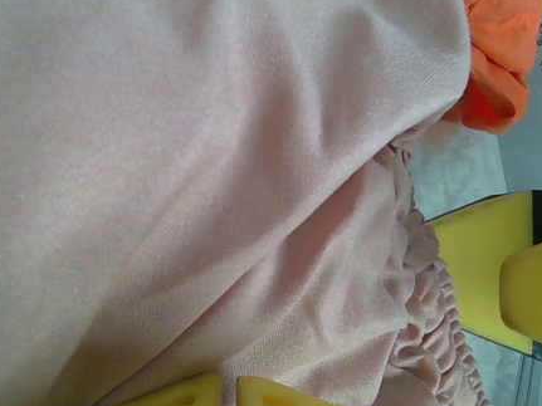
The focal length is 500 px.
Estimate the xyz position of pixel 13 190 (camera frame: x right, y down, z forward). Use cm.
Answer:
(-3.6, -0.2, 6.6)

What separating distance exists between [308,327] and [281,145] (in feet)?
0.13

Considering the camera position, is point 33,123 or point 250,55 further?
point 250,55

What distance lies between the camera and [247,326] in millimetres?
96

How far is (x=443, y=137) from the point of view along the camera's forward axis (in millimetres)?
306

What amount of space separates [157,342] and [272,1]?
0.229ft

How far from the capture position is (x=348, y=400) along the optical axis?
0.11 m

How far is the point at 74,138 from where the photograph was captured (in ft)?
0.24

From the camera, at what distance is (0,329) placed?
0.06 metres

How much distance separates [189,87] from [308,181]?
31 mm

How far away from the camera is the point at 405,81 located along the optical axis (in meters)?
0.12

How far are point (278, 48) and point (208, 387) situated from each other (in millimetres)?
67

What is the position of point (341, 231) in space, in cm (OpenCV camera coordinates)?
(1.5, 0.6, 11.0)

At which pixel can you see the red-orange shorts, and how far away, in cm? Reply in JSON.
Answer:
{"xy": [491, 15], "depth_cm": 27.6}

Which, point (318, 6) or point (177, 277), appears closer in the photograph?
point (177, 277)

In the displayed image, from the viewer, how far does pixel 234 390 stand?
0.09 meters

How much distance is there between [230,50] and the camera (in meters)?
0.10

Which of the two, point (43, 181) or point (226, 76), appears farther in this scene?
point (226, 76)
